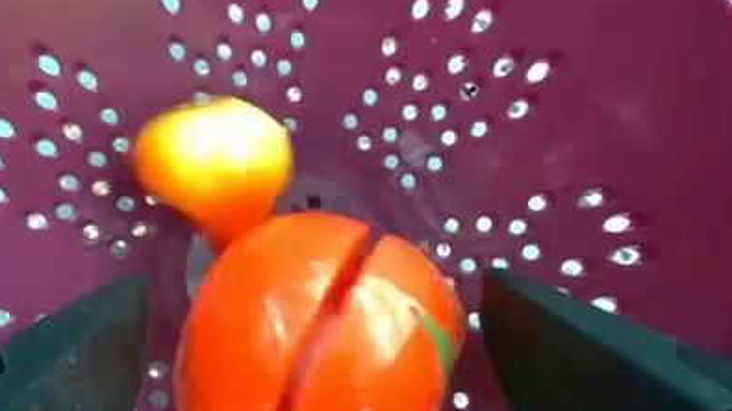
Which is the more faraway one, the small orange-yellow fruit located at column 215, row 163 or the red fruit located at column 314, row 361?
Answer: For the small orange-yellow fruit located at column 215, row 163 versus the red fruit located at column 314, row 361, the deeper object is the small orange-yellow fruit.
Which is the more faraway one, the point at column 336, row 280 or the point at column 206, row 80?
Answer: For the point at column 336, row 280 versus the point at column 206, row 80, the deeper object is the point at column 206, row 80.
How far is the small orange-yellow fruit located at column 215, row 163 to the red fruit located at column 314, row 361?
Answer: The straight-line distance between the small orange-yellow fruit located at column 215, row 163 and the red fruit located at column 314, row 361 is 1.8 inches.
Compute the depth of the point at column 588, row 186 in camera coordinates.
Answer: The camera sees the point at column 588, row 186 at a depth of 5.0 inches.
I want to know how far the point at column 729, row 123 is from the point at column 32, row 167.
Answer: The point at column 32, row 167 lies at a distance from the point at column 729, row 123 of about 5.0 inches.
